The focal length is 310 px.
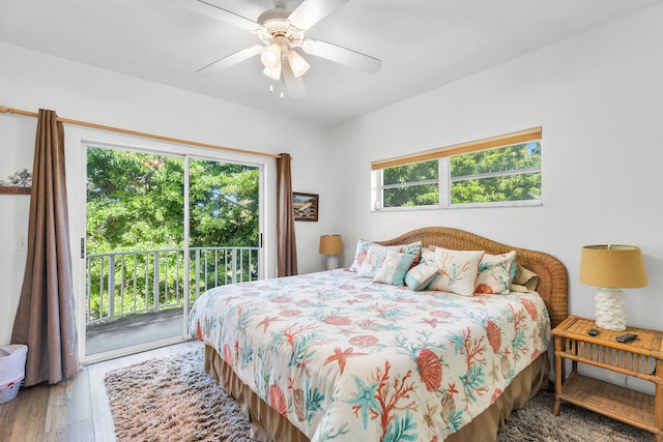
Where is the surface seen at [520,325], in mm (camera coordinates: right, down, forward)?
(1202, 665, 1974)

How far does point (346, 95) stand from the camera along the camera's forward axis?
334 cm

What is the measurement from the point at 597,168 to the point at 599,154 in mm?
95

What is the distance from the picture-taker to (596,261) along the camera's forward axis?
192 cm

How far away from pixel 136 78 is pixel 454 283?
337 cm

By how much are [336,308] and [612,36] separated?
8.74 ft

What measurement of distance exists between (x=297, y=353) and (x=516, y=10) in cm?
246

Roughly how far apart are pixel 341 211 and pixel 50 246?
300 centimetres

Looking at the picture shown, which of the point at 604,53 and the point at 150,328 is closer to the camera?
the point at 604,53

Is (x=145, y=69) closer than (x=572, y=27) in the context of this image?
No

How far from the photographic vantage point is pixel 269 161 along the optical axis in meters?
3.85

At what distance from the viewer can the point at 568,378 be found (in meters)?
2.17

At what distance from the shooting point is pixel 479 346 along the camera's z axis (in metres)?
1.61

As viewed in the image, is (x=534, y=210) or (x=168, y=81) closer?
(x=534, y=210)

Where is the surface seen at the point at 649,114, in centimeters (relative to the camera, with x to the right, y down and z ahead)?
(206, -69, 201)

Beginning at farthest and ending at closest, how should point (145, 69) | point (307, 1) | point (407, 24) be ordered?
point (145, 69)
point (407, 24)
point (307, 1)

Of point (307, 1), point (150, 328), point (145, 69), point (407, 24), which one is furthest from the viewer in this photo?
point (150, 328)

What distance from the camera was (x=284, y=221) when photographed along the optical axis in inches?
149

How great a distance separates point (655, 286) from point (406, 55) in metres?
2.36

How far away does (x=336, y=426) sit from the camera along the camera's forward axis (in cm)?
108

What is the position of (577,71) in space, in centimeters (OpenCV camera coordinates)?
(182, -110, 230)

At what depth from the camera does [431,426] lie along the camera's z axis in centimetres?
123

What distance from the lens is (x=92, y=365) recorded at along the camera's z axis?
2676mm
